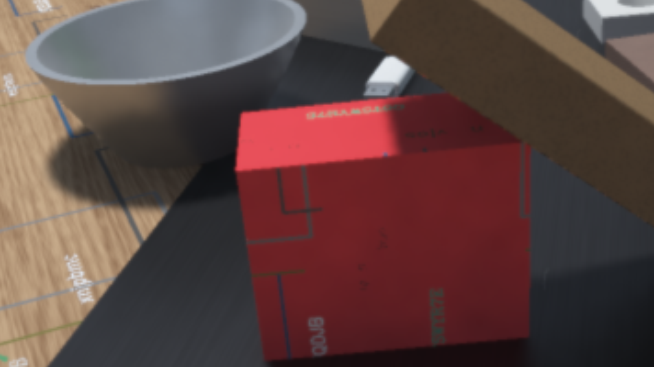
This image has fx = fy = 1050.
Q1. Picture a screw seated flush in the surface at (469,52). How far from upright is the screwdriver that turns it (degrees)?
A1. 90

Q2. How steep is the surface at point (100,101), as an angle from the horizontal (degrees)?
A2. 63

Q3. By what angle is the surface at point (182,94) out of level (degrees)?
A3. 63

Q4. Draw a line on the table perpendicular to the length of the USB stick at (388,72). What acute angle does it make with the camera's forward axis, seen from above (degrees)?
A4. 72

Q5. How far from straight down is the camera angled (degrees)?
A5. 63

